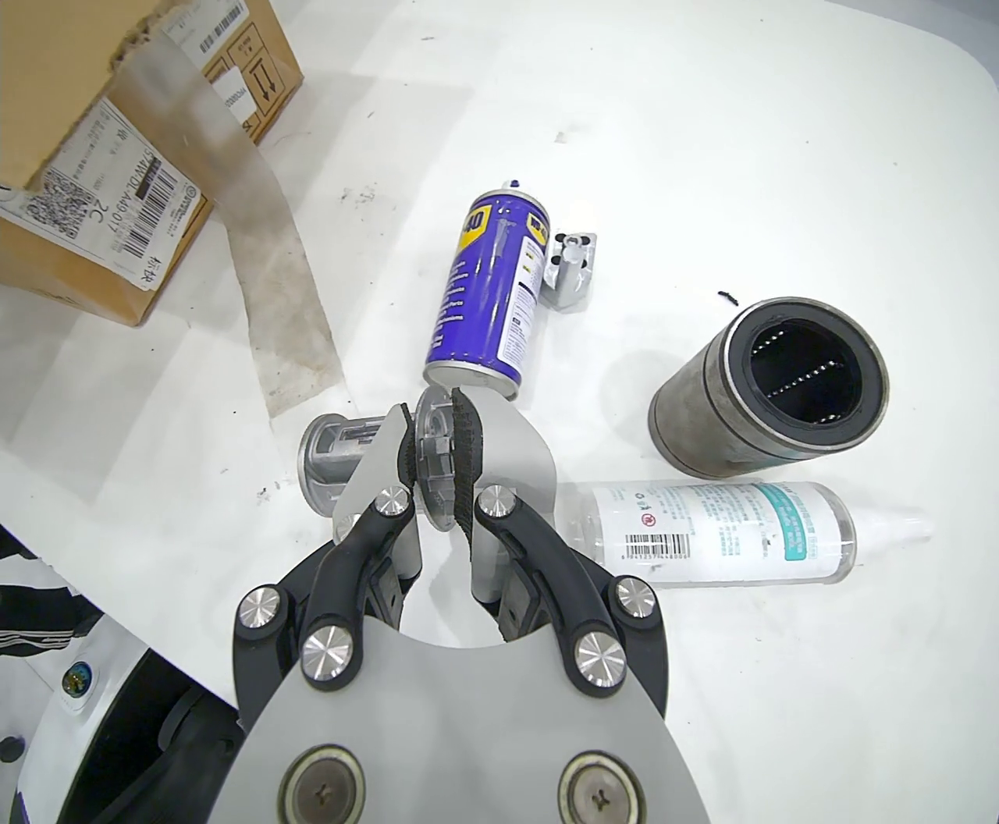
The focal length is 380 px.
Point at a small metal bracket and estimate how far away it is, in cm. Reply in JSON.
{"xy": [571, 261], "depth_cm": 18.4}
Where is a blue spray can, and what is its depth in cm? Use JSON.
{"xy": [488, 300], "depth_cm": 15.5}
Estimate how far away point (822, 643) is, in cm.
14.5
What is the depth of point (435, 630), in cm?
16.4
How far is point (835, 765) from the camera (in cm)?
13.1
